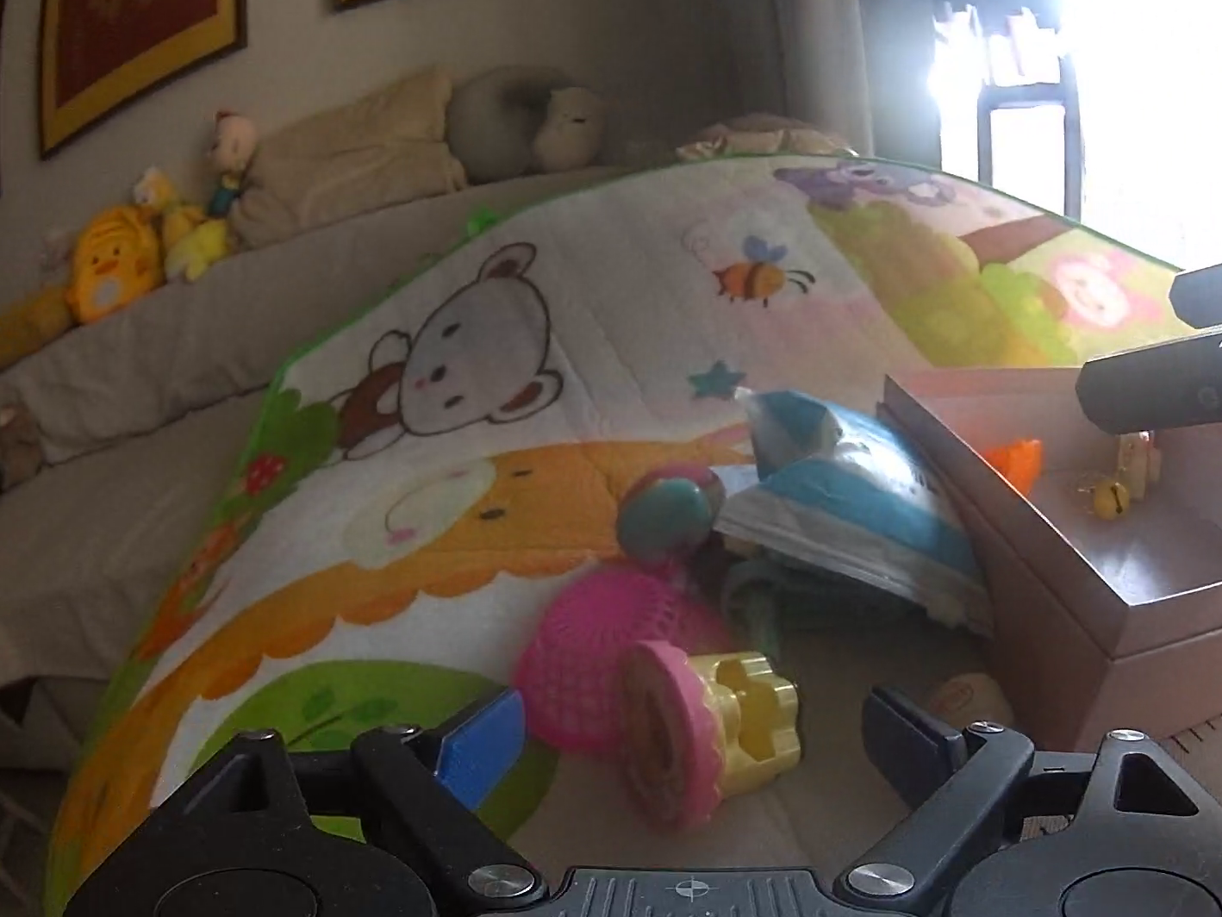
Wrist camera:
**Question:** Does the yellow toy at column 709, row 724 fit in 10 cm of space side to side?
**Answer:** yep

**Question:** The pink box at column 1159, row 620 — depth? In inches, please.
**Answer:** approximately 5.6 in

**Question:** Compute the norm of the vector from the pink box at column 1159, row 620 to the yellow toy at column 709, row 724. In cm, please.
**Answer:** approximately 12.7 cm

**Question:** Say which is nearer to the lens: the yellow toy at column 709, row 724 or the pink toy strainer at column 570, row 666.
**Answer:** the yellow toy

